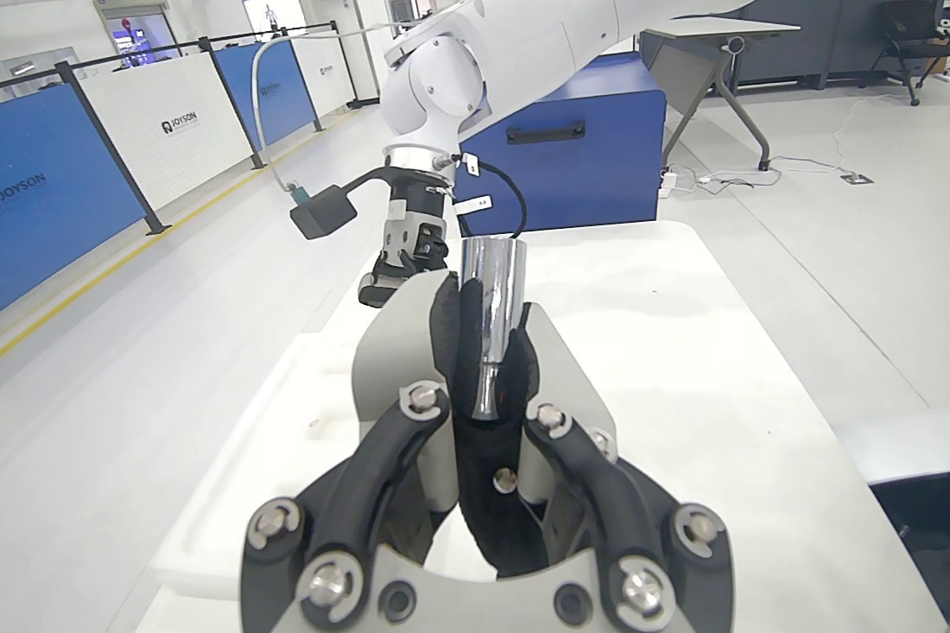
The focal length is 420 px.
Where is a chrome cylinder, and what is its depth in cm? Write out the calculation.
Location: (494, 299)
Endpoints: (487, 420), (494, 235)
Span in pixels = sqrt((494 - 487)^2 + (420 - 235)^2) = 185 px
Real span: about 5.6 cm
Depth = focal length * real span / span in pixels = 420 * 5.6 / 185 = 12.7 cm
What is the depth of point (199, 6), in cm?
519.0
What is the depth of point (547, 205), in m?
0.812
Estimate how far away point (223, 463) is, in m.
0.390
